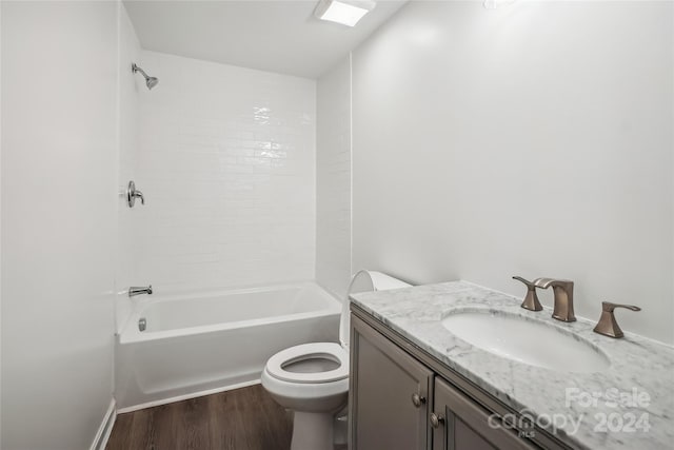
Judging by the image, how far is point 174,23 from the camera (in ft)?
6.73

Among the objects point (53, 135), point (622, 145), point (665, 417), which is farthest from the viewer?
point (53, 135)

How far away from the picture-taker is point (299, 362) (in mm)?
1773

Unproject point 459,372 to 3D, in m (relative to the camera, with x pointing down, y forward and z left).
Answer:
(0.33, 0.68, -0.27)

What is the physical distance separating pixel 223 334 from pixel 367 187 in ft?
4.56

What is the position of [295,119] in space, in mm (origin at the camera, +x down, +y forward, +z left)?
(-1028, 2977, 406)

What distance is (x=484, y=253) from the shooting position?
4.31 ft

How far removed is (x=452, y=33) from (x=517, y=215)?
0.95 m

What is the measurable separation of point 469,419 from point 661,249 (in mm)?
700

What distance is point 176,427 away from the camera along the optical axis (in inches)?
67.0

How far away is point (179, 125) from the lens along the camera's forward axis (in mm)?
2576

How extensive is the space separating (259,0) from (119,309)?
2046 millimetres

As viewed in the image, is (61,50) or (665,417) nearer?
(665,417)

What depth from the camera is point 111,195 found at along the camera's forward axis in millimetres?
1688

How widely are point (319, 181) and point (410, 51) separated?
1473 millimetres

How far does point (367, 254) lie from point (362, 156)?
28.2 inches

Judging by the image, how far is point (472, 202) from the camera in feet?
4.52

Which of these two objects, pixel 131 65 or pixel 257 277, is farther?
pixel 257 277

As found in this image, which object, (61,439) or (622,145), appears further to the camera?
(61,439)

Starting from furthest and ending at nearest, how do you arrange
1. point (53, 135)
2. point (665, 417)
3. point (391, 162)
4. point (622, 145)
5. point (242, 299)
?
point (242, 299) → point (391, 162) → point (53, 135) → point (622, 145) → point (665, 417)

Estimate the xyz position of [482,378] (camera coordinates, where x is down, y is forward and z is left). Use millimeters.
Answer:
(314, 622, -298)

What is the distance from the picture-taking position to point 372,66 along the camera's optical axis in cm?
211

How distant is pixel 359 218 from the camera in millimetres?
2297
